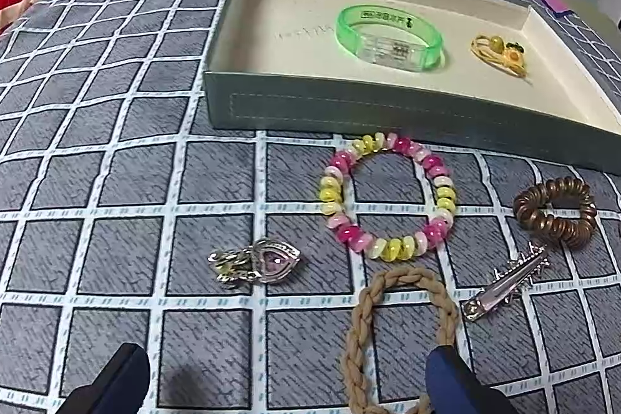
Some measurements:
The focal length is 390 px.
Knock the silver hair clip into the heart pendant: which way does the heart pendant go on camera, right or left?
Left
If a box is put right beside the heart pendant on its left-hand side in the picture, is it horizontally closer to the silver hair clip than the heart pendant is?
No
